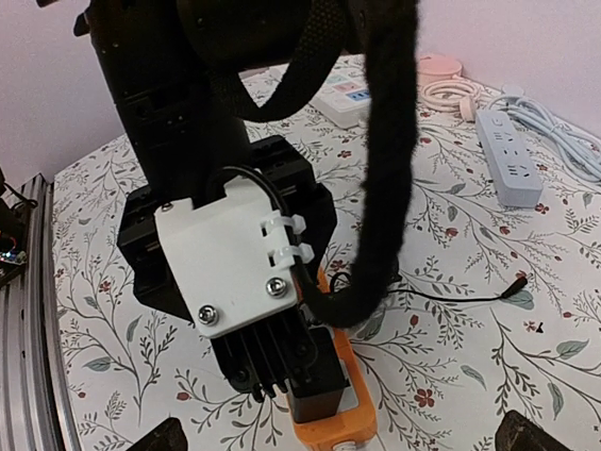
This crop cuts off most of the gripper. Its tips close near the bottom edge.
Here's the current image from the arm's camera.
Prompt: Advance the TCP 570 mm along its approach direction: would it remain short of the white power strip located at 518,183?
Response: No.

Prompt: In the wrist camera's image, what's the vertical gap between the white power strip located at 518,183 and the gripper's pointing direction? Reply in plain English.
Response: Nudge it 14 mm up.

Prompt: The gripper must shift which way to line up with the white power strip located at 518,183, left or right? Reply in plain English.
Response: Right!

